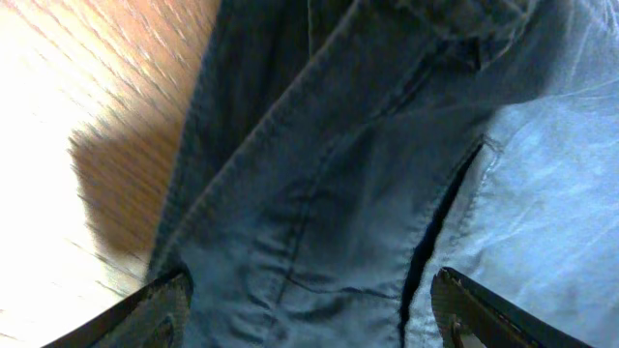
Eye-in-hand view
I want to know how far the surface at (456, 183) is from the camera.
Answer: roughly 139mm
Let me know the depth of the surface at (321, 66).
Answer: roughly 101mm
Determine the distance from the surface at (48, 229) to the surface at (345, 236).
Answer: roughly 97mm
